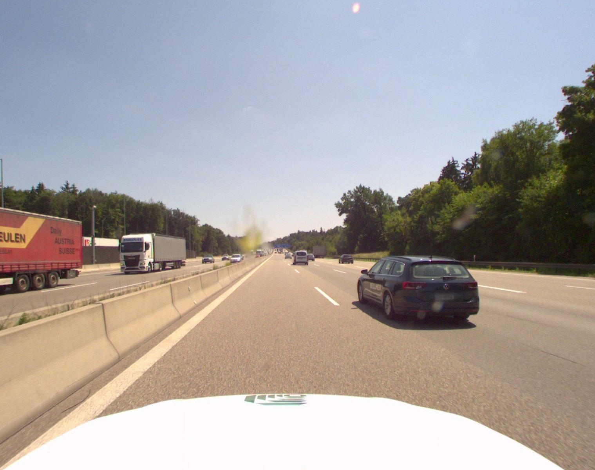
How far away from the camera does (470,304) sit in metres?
6.62

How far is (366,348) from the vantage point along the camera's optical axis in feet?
19.5

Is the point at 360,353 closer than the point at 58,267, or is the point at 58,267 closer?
the point at 360,353

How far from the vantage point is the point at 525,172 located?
1659 inches

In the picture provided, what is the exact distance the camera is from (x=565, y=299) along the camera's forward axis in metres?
12.2

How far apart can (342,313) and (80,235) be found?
67.9 feet

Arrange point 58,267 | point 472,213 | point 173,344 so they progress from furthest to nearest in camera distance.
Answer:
1. point 472,213
2. point 58,267
3. point 173,344

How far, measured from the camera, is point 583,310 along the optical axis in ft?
32.6

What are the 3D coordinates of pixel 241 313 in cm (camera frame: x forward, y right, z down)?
(938, -143, 194)

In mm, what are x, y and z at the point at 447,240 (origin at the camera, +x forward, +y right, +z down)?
(55370, 20978, 847)

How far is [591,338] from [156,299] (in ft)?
26.0

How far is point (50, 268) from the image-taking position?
20.1 meters

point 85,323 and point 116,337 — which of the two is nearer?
point 85,323

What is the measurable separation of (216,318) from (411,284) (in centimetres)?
426

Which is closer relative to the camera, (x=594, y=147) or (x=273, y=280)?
(x=273, y=280)

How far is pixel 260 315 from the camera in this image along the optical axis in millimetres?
8997

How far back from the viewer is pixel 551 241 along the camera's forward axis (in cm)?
3555

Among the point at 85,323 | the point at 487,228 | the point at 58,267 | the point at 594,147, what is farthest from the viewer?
the point at 487,228

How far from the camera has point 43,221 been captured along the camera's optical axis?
64.4 feet

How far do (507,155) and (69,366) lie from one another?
4792cm

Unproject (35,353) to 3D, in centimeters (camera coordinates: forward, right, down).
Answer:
(361, -266, 119)

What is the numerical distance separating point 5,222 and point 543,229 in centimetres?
4117

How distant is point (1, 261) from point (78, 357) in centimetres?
1615
